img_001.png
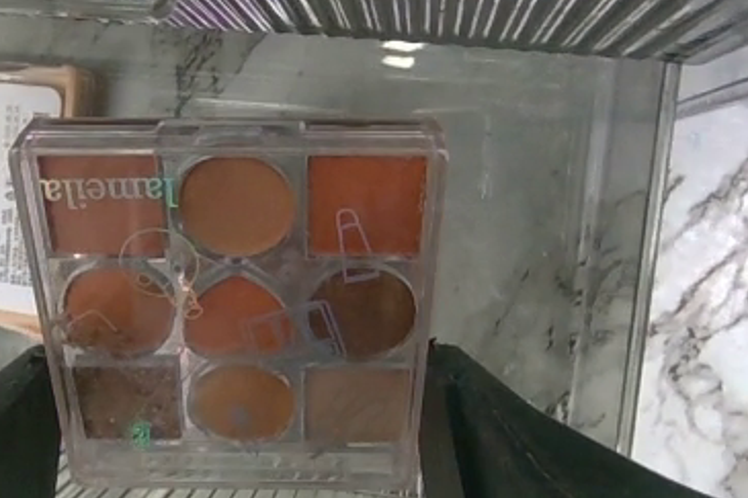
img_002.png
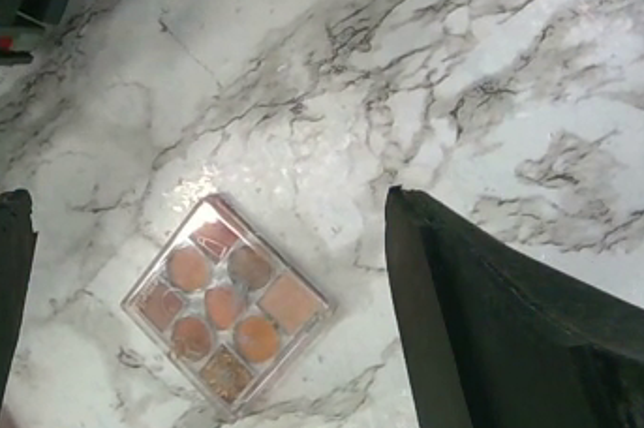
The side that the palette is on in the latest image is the left.
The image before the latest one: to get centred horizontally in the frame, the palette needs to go right.
